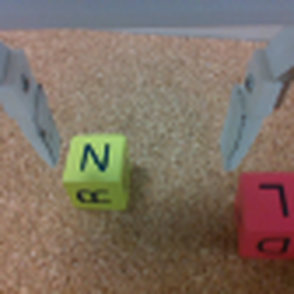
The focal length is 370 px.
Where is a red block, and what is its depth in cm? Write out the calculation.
Position in the image: (267, 215)
Opposite edges: (264, 173), (264, 257)
Size in the image = 257 - 173 = 84 px
Actual size ≈ 4.6 cm
Distance = focal length × actual size / size in the image = 370 × 4.6 / 84 = 20.3 cm
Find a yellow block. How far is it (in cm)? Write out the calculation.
Position in the image: (99, 173)
Opposite edges: (96, 134), (96, 208)
Size in the image = 208 - 134 = 74 px
Actual size ≈ 4.6 cm
Distance = focal length × actual size / size in the image = 370 × 4.6 / 74 = 23.0 cm
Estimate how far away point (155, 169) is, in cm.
25.8
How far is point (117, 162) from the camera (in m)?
0.220
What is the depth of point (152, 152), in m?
0.268
